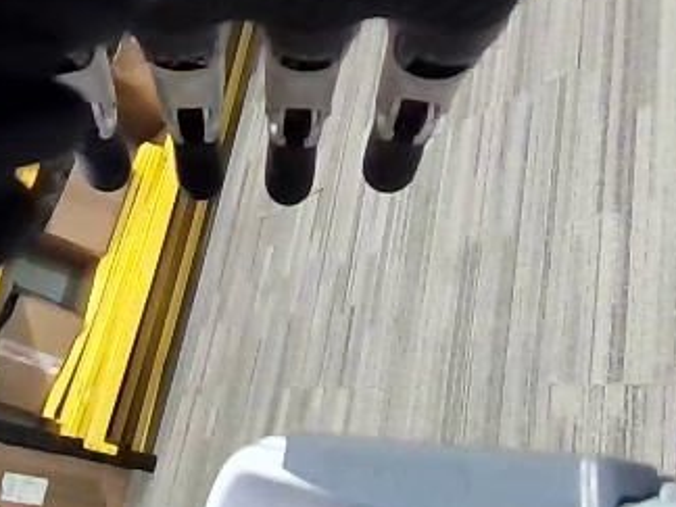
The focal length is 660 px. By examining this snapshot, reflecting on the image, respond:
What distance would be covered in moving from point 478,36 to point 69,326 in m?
1.702

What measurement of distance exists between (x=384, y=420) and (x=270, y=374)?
36.2cm

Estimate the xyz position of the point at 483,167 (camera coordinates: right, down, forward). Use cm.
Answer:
(21.0, -12.8, 105.7)

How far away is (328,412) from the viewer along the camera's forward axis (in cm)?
117.2

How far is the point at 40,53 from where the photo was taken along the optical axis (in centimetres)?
5.9

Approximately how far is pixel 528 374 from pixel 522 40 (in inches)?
19.89

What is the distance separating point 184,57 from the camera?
0.137m

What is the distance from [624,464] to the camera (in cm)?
21.9

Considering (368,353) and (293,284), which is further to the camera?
(293,284)

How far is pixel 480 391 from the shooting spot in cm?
94.0

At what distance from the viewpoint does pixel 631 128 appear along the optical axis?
89.4cm

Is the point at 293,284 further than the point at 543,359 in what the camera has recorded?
Yes

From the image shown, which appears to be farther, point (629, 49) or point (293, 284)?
point (293, 284)

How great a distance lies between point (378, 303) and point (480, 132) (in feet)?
1.034

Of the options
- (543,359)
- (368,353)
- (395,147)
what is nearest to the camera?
(395,147)

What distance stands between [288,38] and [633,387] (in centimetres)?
75.4

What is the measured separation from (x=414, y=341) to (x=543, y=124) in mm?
360

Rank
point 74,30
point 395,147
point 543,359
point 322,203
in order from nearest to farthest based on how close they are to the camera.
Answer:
point 74,30 → point 395,147 → point 543,359 → point 322,203

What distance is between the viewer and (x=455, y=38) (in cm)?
11.4

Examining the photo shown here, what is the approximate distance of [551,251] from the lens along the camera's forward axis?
3.030ft

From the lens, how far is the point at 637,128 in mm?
890

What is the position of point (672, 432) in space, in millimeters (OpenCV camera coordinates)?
(332, 183, 750)

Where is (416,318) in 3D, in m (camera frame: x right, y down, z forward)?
(0.117, 0.101, 1.071)
